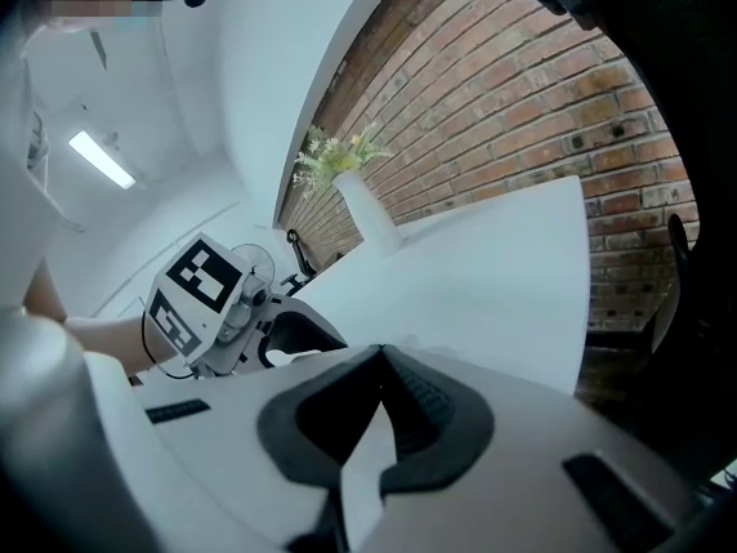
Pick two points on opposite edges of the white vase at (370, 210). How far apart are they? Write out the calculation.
Actual size ≈ 7.8 cm
Edges: (354, 222), (380, 204)
Size in pixels = √((380 - 354)² + (222 - 204)²) = 32 px
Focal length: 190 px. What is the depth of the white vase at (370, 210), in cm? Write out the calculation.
Depth = focal length · actual size / size in pixels = 190 · 7.8 / 32 = 46.3 cm
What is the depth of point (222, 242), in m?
2.517
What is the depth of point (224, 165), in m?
2.566
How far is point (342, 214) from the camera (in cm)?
131.6
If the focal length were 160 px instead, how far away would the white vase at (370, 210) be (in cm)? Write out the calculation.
Depth = focal length · actual size / size in pixels = 160 · 7.8 / 32 = 39.0 cm
